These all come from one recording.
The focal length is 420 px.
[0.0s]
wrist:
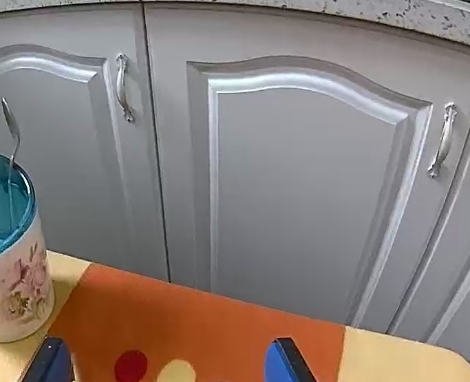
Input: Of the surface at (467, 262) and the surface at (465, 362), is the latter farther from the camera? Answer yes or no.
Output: No.
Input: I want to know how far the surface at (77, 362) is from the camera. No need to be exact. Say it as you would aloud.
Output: Thirty-two centimetres.
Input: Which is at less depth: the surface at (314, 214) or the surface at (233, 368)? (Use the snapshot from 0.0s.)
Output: The surface at (233, 368).
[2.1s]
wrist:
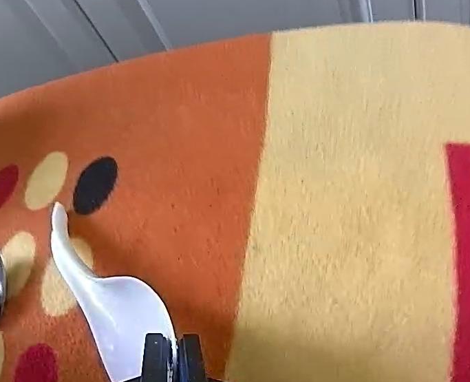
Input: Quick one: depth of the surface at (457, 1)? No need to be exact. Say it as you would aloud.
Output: Forty-four centimetres.
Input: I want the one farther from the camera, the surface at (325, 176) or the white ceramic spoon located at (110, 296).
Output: The surface at (325, 176).
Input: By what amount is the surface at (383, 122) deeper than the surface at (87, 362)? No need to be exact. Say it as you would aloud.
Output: Three centimetres.
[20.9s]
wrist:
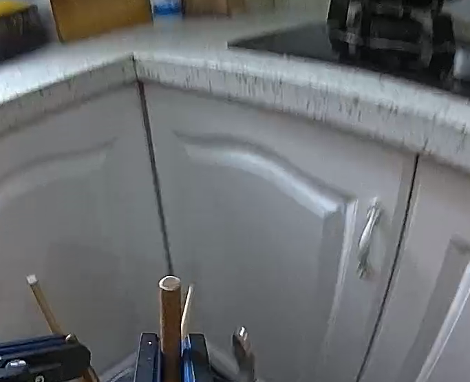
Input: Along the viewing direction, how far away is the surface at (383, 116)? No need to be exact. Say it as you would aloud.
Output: Forty centimetres.
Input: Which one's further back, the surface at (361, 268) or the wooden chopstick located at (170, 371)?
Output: The surface at (361, 268).
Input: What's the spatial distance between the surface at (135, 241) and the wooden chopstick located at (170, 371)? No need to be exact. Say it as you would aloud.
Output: Seventy centimetres.
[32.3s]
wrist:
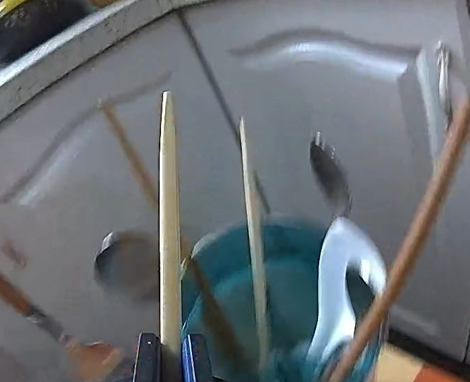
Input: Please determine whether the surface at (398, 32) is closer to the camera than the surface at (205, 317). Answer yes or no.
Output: No.
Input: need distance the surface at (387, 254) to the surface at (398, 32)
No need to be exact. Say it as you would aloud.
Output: Thirty-nine centimetres.
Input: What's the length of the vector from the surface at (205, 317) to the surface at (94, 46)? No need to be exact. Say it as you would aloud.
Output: Forty-four centimetres.
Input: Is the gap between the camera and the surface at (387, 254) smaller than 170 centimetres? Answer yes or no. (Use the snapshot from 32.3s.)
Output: Yes.
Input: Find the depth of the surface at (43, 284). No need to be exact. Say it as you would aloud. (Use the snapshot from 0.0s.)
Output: Thirty-four centimetres.
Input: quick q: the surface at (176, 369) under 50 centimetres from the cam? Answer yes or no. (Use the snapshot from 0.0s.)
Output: Yes.
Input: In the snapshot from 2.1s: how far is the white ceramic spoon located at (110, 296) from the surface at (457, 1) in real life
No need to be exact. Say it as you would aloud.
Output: Fifty-three centimetres.
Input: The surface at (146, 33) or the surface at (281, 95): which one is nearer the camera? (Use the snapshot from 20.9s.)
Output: The surface at (281, 95).
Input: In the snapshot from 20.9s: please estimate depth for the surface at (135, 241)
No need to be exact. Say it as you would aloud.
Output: Seventy-eight centimetres.
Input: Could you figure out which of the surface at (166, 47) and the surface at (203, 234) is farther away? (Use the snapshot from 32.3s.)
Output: The surface at (203, 234).
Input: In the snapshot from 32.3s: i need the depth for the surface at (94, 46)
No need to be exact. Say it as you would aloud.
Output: Fifty-four centimetres.
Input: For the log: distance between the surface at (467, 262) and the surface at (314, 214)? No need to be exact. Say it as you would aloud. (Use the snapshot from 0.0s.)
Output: Twenty-seven centimetres.
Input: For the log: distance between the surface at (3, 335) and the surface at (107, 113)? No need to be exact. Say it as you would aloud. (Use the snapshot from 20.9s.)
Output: Forty-one centimetres.
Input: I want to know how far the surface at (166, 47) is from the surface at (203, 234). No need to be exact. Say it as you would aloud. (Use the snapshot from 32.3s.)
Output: Thirty-four centimetres.
